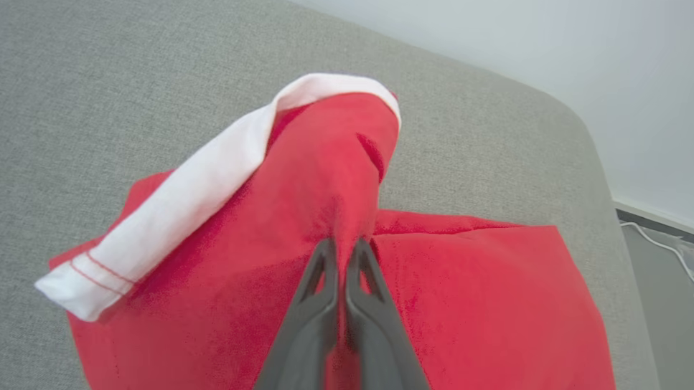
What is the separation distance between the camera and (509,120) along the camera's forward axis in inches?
15.39

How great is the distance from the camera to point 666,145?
0.665m

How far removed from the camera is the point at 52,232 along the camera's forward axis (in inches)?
7.91

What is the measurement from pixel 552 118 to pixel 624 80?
0.246 m

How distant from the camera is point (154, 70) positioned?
0.881ft

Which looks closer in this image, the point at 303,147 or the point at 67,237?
the point at 303,147

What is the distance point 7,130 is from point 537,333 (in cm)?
36.7

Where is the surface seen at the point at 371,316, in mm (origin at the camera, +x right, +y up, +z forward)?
(5, -25, 71)

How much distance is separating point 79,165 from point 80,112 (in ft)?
0.135

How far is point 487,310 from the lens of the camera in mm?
226

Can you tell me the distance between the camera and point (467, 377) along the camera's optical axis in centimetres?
20.5

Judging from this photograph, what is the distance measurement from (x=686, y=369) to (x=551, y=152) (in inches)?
29.32

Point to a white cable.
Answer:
[688, 273]

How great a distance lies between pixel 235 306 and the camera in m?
0.124

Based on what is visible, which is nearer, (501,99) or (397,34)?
(501,99)

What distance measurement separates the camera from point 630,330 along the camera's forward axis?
1.038 ft

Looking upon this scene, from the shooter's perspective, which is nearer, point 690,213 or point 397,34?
point 397,34

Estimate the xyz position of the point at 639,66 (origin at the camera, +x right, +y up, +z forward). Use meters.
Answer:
(0.455, 0.201, 0.534)
